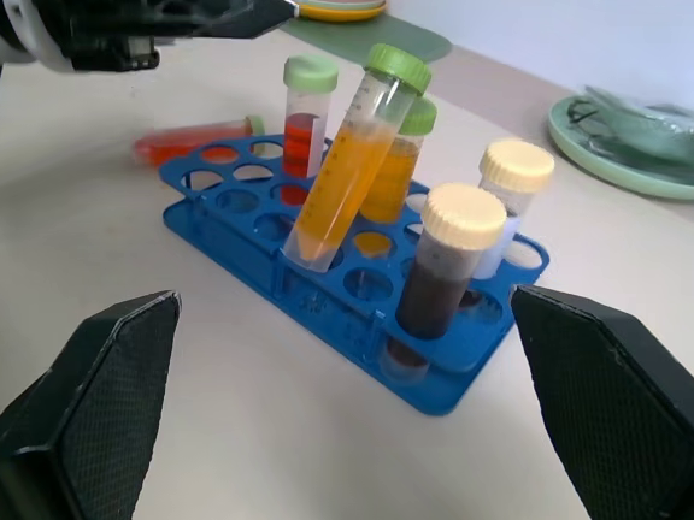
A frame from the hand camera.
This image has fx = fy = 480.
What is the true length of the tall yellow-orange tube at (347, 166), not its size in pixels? about 12.0cm
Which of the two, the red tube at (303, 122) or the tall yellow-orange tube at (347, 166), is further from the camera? the red tube
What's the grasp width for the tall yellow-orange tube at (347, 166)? about 2.7cm
